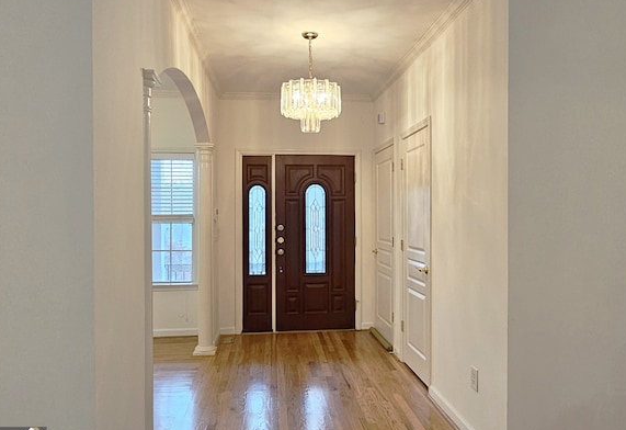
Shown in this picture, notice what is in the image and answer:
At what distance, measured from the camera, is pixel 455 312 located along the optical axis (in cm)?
306

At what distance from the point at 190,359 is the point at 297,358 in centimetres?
107

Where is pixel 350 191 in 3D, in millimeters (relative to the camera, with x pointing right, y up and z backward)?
(472, 297, -5572)

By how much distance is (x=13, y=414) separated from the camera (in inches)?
54.5

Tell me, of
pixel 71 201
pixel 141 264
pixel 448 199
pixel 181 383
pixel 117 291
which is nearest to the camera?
pixel 71 201

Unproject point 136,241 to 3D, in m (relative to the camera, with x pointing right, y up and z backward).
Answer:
(-0.77, -0.12, -1.98)

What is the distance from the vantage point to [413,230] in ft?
13.1

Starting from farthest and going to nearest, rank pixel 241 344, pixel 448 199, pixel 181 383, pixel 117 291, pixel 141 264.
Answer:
pixel 241 344 → pixel 181 383 → pixel 448 199 → pixel 141 264 → pixel 117 291

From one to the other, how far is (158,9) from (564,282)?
92.5 inches

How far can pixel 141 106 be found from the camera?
2077 mm

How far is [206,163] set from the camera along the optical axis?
4.73m

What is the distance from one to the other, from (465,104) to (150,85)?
191 centimetres

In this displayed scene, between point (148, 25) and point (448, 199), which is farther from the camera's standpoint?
point (448, 199)

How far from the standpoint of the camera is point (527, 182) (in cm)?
127

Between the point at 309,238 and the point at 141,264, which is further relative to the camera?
the point at 309,238

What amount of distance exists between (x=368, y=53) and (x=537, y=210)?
309 centimetres

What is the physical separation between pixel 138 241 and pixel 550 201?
1.66 metres

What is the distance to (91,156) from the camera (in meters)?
1.42

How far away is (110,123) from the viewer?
161 cm

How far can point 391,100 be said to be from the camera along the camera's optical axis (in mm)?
4702

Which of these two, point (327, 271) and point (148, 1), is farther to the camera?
point (327, 271)

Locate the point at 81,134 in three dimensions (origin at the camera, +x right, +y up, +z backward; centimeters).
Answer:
(-72, 25, -140)

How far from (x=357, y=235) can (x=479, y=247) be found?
2.93 metres
